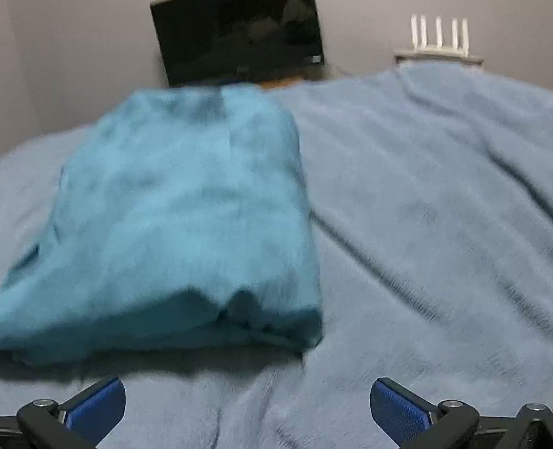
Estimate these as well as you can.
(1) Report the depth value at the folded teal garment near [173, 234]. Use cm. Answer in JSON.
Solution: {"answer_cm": 29.0}
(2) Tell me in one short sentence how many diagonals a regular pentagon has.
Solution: A regular pentagon has five diagonals.
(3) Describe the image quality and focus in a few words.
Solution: Soft and slightly blurry, with muted lighting
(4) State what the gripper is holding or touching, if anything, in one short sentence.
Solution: The gripper is open and doesn't appear to be holding anything.
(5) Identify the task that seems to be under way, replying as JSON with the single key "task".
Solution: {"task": "folding or handling a piece of cloth"}
